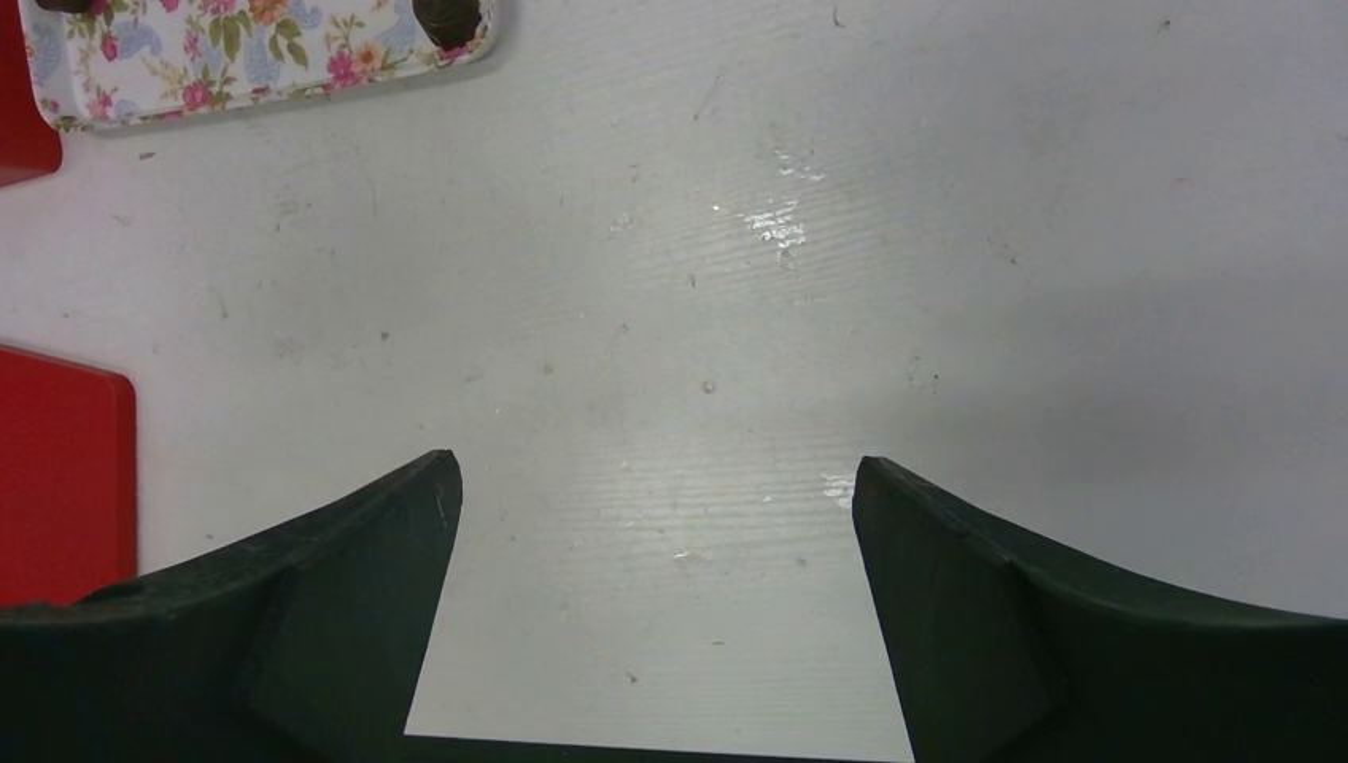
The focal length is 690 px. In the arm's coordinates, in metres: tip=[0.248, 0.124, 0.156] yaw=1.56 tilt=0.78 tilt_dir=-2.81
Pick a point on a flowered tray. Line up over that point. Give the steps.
Flowered tray: at (142, 59)
Where the gripper would land: (774, 371)
Gap right in the image: about -0.349 m
Gap up in the image: about 0.158 m
Image right, in the arm's axes = (cos(yaw), sin(yaw)) = (cos(1.56), sin(1.56)) = (0.011, 1.000)
Image up, in the arm's axes = (-sin(yaw), cos(yaw)) = (-1.000, 0.011)
Move = gap right * image right + gap up * image up = -0.349 * (0.011, 1.000) + 0.158 * (-1.000, 0.011) = (-0.162, -0.347) m
Goal = tip + move = (0.248, 0.124) + (-0.162, -0.347) = (0.086, -0.223) m
Length of the move = sqrt((-0.162)^2 + (-0.347)^2) = 0.383 m
Lined up before moving (within 0.02 m)? 0.383 >= 0.02, so no
